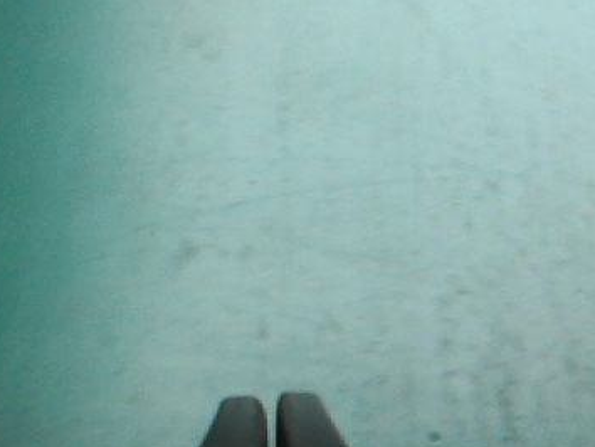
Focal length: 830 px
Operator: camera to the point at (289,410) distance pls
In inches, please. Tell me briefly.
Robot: Seen from the camera, the point at (289,410) lies at a depth of 4.3 inches.
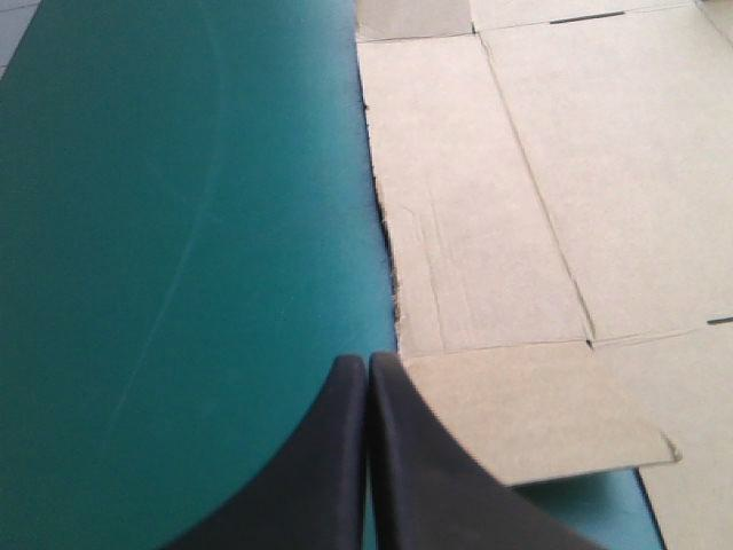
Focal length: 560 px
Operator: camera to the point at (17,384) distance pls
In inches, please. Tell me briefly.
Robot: Seen from the camera, the point at (17,384) lies at a depth of 11.9 inches.
